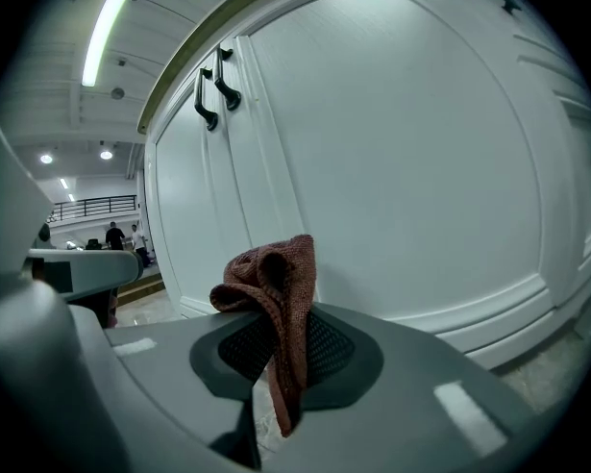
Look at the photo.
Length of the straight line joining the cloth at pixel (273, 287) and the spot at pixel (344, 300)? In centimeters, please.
Approximately 5.3 centimeters.
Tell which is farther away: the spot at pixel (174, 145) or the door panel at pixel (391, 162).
The spot at pixel (174, 145).
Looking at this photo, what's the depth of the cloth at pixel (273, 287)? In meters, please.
Approximately 0.089 meters.
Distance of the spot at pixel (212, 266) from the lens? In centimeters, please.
Approximately 16.3 centimeters.
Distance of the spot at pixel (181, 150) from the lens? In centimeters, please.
Approximately 16.8 centimeters.
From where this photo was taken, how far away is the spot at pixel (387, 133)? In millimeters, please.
Approximately 67 millimeters.
